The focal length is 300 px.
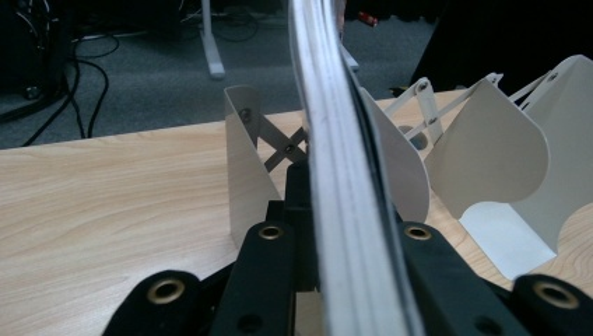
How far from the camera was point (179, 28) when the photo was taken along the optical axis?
1.406 m

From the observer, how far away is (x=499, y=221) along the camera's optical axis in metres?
0.362

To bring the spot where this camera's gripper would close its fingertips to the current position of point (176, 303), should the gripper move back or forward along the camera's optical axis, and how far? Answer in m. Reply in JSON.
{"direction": "back", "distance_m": 0.057}

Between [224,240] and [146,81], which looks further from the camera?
[146,81]

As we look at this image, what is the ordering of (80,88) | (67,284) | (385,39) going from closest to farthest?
(67,284)
(80,88)
(385,39)

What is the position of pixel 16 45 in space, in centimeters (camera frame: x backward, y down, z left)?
(-104.4, -42.5, 96.9)

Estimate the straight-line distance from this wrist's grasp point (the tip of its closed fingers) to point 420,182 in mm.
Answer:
100

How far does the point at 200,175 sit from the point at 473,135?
28.4cm

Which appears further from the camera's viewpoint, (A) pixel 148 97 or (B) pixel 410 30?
(B) pixel 410 30

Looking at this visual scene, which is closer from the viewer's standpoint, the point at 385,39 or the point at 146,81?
the point at 146,81

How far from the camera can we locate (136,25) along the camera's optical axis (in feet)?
4.756

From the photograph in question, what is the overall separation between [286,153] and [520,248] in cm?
30.0

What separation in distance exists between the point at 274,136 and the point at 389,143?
0.081 meters

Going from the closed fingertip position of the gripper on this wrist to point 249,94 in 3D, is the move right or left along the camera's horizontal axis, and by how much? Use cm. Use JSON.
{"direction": "left", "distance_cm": 3.8}

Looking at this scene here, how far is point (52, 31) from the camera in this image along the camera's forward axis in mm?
1257

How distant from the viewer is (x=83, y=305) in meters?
0.241

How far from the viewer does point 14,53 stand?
1.059 m

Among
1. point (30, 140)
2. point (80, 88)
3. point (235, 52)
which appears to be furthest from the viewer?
point (235, 52)

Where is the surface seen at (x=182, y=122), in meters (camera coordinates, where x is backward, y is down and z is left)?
(-1.240, -0.188, 0.468)

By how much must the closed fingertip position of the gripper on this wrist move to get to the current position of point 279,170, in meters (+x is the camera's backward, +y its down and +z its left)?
(-0.248, -0.006, 0.031)

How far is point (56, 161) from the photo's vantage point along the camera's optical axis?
1.045 ft

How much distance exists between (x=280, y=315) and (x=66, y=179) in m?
0.347

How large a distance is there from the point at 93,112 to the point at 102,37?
1.878ft

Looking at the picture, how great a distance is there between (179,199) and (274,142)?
0.474ft

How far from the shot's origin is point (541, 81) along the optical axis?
11.74 inches

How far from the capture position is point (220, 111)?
1.314 metres

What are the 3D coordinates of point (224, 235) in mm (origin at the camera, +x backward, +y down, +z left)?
(-298, 66, 71)
